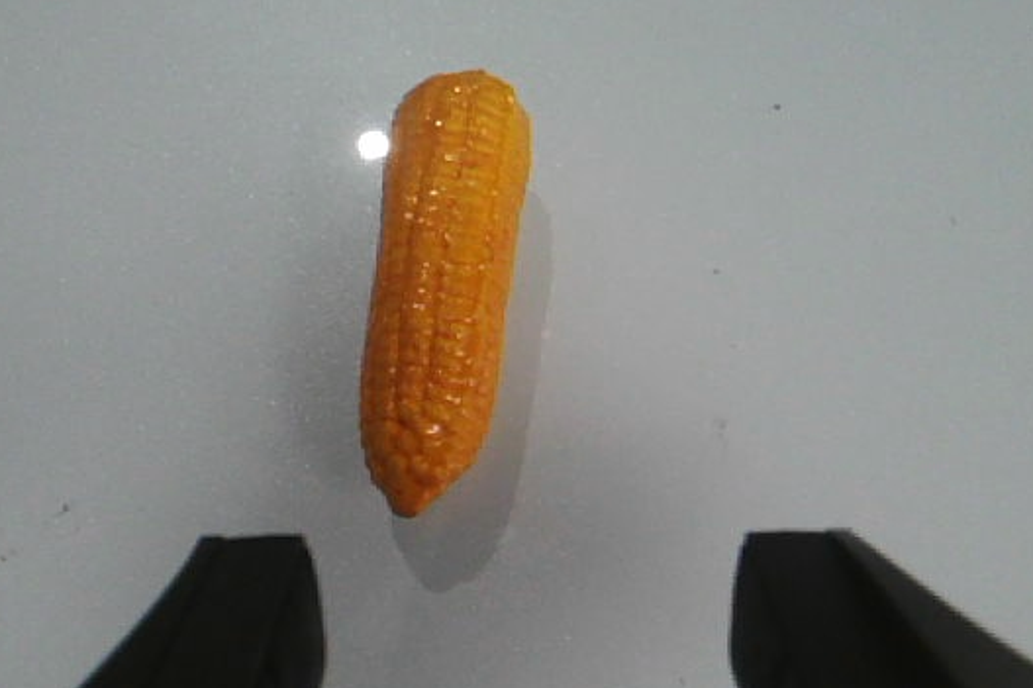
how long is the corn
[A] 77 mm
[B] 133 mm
[B]
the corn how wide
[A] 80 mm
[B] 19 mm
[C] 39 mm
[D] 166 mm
[C]
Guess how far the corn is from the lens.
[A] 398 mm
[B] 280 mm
[B]
